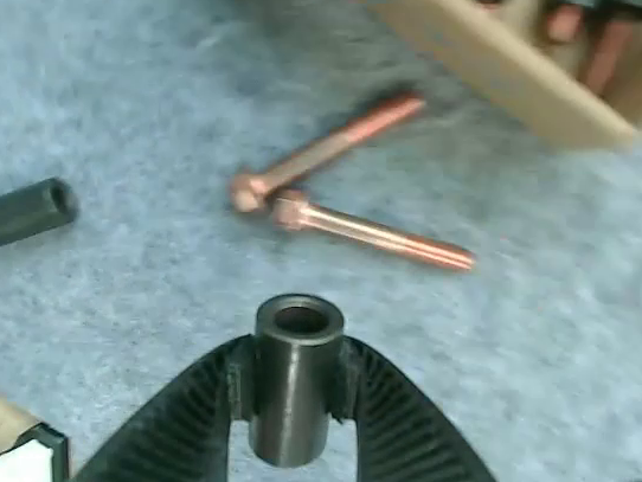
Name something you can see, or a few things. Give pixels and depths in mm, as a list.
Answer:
- black sleeve (295, 383): 112 mm

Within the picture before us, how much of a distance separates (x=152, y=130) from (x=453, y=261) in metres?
0.12

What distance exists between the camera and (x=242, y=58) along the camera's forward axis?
19.5 cm

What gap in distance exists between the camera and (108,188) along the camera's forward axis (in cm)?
20.5

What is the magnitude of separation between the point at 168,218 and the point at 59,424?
0.10 metres

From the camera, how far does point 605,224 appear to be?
19.3cm

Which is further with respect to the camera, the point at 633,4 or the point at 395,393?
the point at 633,4

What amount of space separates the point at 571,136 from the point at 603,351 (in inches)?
3.36

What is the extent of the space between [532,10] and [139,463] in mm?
181

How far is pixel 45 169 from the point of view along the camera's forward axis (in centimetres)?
20.6

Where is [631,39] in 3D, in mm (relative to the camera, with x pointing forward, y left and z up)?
(178, -103, 67)

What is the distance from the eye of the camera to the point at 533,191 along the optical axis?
19.4 centimetres

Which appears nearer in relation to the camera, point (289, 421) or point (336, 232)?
point (289, 421)

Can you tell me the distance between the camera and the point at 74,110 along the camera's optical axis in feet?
0.66

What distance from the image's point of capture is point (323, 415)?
0.12 meters

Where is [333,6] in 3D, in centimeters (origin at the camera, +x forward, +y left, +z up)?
(19.0, -0.4, 8.2)

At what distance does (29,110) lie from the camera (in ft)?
0.67

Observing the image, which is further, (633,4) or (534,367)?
(534,367)
